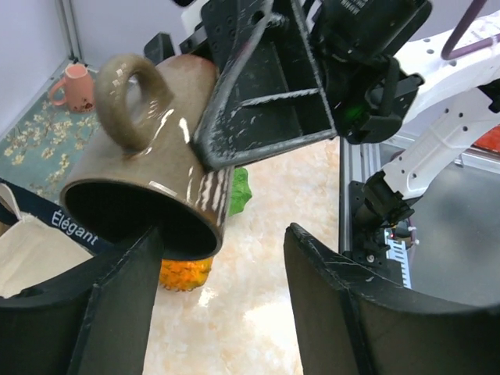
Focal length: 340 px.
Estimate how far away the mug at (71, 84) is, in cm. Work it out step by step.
True size ~ 9.6 cm
Opposite edges: (71, 64), (71, 110)
Apparent size = 110 - 64 = 46 px
Distance = focal length * true size / apparent size = 340 * 9.6 / 46 = 71.0 cm
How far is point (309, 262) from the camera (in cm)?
10.4
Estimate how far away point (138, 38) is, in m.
0.83
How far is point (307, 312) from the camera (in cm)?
10.8
